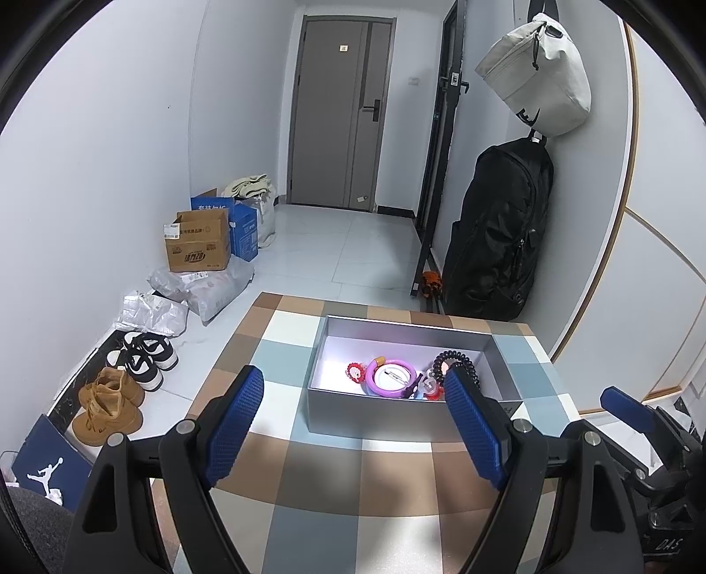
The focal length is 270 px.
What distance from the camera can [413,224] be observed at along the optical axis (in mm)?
2307

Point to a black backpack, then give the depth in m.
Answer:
(499,239), 0.478 m

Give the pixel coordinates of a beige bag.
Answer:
[538,75]

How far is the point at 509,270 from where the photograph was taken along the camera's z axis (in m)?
0.494

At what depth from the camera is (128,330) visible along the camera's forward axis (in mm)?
745

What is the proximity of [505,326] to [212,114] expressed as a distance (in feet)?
5.146

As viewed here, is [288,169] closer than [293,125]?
No

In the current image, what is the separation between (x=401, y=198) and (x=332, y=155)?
2.508 ft

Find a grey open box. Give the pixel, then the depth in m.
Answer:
[388, 415], 0.198 m

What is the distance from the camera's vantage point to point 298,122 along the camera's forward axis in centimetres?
206.0

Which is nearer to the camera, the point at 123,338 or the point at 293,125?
the point at 123,338

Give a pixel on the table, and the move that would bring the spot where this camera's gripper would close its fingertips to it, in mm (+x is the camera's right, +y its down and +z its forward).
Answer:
(353, 477), offset (1, 108, 57)

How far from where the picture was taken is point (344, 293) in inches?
48.65

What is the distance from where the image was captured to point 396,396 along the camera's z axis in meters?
0.244

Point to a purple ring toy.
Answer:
(391, 378)

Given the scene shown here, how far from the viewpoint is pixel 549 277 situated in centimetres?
46.6

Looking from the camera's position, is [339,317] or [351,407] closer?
[351,407]

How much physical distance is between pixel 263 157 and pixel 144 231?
1.362 m

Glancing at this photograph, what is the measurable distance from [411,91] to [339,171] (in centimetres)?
103.3

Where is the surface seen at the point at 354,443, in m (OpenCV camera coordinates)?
(0.002, 0.125, 0.216)

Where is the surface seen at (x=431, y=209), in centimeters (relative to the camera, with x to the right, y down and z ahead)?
(31.9, -37.2, 102.4)

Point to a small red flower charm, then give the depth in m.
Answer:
[353,371], 0.277 m

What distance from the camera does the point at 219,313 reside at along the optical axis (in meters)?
1.007
